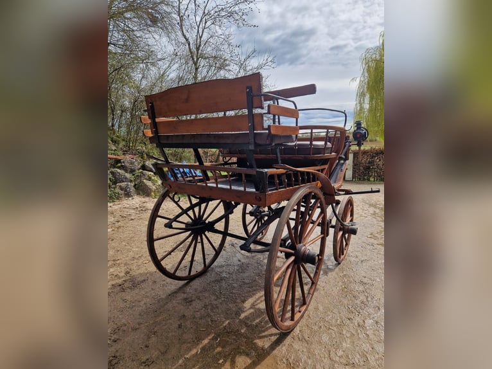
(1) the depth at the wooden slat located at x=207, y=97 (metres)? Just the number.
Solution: 2.10
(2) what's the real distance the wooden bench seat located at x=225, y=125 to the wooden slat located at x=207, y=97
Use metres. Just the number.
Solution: 0.22
